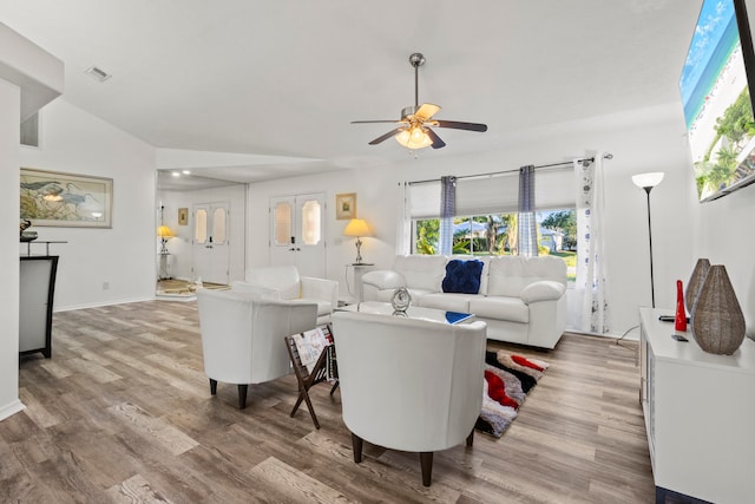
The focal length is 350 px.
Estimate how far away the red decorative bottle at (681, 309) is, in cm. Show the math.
Opposite edges: (680, 279), (680, 332)
Real span ≈ 26.8 cm
Span in the image = 332 − 279 = 53 px
Distance = focal length × real span ÷ span in the image = 350 × 26.8 ÷ 53 = 177.0 cm
